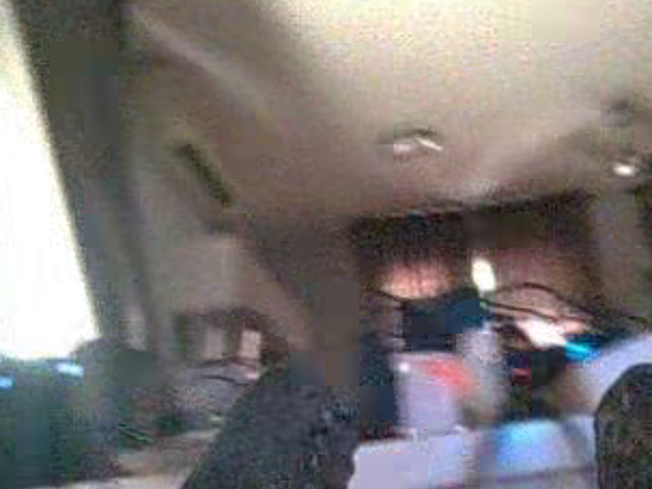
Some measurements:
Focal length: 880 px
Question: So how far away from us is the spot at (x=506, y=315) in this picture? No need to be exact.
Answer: 63 centimeters

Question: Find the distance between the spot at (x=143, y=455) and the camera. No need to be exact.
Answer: 55 centimeters

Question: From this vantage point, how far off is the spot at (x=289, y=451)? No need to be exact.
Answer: 8 centimeters

